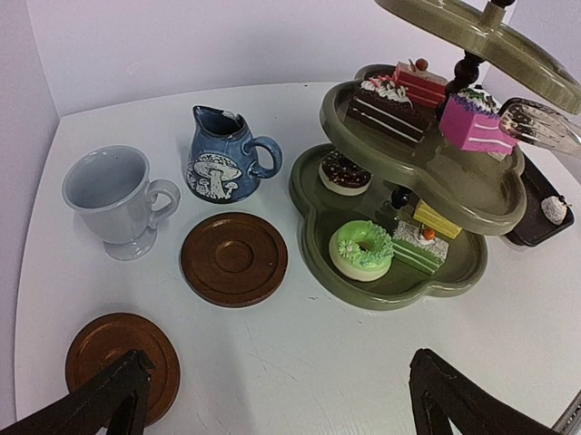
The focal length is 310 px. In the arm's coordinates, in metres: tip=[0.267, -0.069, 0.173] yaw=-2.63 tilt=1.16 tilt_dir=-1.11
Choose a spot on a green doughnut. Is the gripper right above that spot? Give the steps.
Green doughnut: pixel (359, 246)
Going straight down, the gripper lands at: (256, 409)
Offset right in the image ≈ 0.097 m
Offset up in the image ≈ 0.155 m
Image right, in the arm's axes = (cos(yaw), sin(yaw)) = (cos(-2.63), sin(-2.63)) = (-0.872, -0.490)
Image up, in the arm's axes = (-sin(yaw), cos(yaw)) = (0.490, -0.872)
Move = offset right · image right + offset up · image up = 0.097 · (-0.872, -0.490) + 0.155 · (0.490, -0.872) = (-0.009, -0.183) m
Target = tip + move = (0.267, -0.069) + (-0.009, -0.183) = (0.258, -0.252) m
Distance to move = √((-0.009)² + (-0.183)²) = 0.183 m
Lined up (within 0.02 m)? 0.183 ≥ 0.02, so no
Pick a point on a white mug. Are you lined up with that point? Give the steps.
White mug: pixel (107, 188)
Going straight down, the gripper lands at: (256, 409)
Offset right in the image ≈ -0.168 m
Offset up in the image ≈ 0.185 m
Image right, in the arm's axes = (cos(yaw), sin(yaw)) = (cos(-2.63), sin(-2.63)) = (-0.872, -0.490)
Image up, in the arm's axes = (-sin(yaw), cos(yaw)) = (0.490, -0.872)
Move = offset right · image right + offset up · image up = -0.168 · (-0.872, -0.490) + 0.185 · (0.490, -0.872) = (0.237, -0.079) m
Target = tip + move = (0.267, -0.069) + (0.237, -0.079) = (0.504, -0.148) m
Distance to move = √(0.237² + (-0.079)²) = 0.250 m
Lined up (within 0.02 m)? 0.250 ≥ 0.02, so no
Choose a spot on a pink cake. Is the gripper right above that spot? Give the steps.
Pink cake: pixel (470, 118)
Going straight down, the gripper lands at: (256, 409)
Offset right in the image ≈ 0.143 m
Offset up in the image ≈ 0.162 m
Image right, in the arm's axes = (cos(yaw), sin(yaw)) = (cos(-2.63), sin(-2.63)) = (-0.872, -0.490)
Image up, in the arm's axes = (-sin(yaw), cos(yaw)) = (0.490, -0.872)
Move = offset right · image right + offset up · image up = 0.143 · (-0.872, -0.490) + 0.162 · (0.490, -0.872) = (-0.045, -0.211) m
Target = tip + move = (0.267, -0.069) + (-0.045, -0.211) = (0.222, -0.280) m
Distance to move = √((-0.045)² + (-0.211)²) = 0.216 m
Lined up (within 0.02 m)? 0.216 ≥ 0.02, so no
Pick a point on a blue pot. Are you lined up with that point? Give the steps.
Blue pot: pixel (224, 169)
Going straight down, the gripper lands at: (256, 409)
Offset right in the image ≈ -0.048 m
Offset up in the image ≈ 0.235 m
Image right, in the arm's axes = (cos(yaw), sin(yaw)) = (cos(-2.63), sin(-2.63)) = (-0.872, -0.490)
Image up, in the arm's axes = (-sin(yaw), cos(yaw)) = (0.490, -0.872)
Move = offset right · image right + offset up · image up = -0.048 · (-0.872, -0.490) + 0.235 · (0.490, -0.872) = (0.157, -0.181) m
Target = tip + move = (0.267, -0.069) + (0.157, -0.181) = (0.424, -0.250) m
Distance to move = √(0.157² + (-0.181)²) = 0.240 m
Lined up (within 0.02 m)? 0.240 ≥ 0.02, so no
